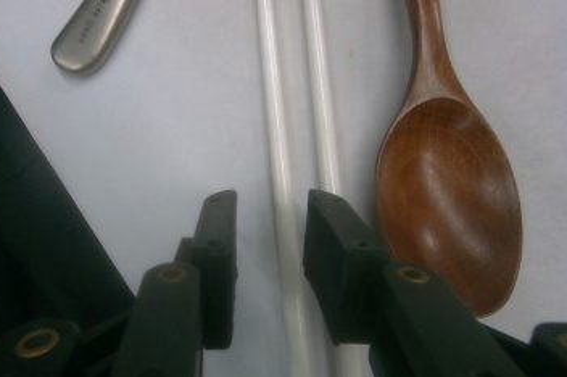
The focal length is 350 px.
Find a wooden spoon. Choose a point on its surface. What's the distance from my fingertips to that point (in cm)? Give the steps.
Where the fingertips would meet: pixel (267, 214), depth ~ 11.2 cm
Wooden spoon: pixel (446, 189), depth ~ 11.2 cm
Ahead = object depth - fingertip depth = 11.2 - 11.2 = 0.0 cm
Right of the fingertips ~ 5.8 cm
Down from the fingertips ~ -0.8 cm
Straight-line distance = sqrt(ahead**2 + right**2 + down**2) = sqrt(0.0**2 + 5.8**2 + (-0.8)**2) = 5.9 cm
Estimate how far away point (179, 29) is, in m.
0.128
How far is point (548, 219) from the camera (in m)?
0.115
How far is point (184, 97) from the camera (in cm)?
12.7
